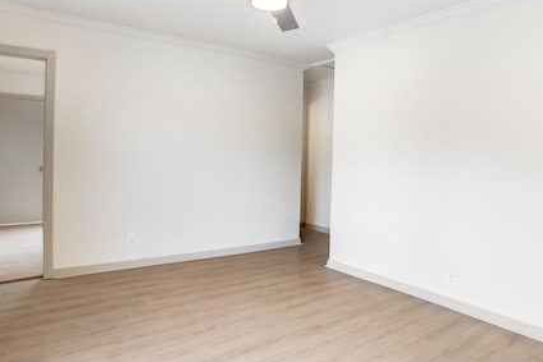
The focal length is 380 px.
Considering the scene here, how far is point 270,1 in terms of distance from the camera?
82.7 inches

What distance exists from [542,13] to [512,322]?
89.8 inches

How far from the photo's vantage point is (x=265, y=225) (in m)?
5.15

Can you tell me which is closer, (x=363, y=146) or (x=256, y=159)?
(x=363, y=146)

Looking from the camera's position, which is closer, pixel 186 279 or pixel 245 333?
pixel 245 333

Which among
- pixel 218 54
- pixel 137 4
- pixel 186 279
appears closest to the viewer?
pixel 137 4

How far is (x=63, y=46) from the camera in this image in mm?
3600

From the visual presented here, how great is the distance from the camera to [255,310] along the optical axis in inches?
124

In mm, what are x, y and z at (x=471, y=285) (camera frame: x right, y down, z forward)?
(1632, 848, 3169)

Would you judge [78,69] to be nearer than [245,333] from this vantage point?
No

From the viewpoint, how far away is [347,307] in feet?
10.7

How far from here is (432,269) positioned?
3.44m

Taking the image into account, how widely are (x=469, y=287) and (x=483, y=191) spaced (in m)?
0.80

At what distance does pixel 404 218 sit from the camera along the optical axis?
364 cm

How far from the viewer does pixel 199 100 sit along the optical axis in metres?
4.46

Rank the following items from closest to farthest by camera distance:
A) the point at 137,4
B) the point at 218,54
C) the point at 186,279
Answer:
the point at 137,4 → the point at 186,279 → the point at 218,54

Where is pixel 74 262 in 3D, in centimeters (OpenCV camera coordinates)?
(-198, 82, 382)

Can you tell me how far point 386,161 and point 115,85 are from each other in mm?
2916

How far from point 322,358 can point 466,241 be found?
1.61m

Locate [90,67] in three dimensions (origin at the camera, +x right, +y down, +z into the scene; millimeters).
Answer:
(-1857, -1171, 3763)

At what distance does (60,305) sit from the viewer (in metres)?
3.13

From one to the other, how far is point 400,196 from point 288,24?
1992 mm

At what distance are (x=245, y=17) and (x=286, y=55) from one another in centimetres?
148
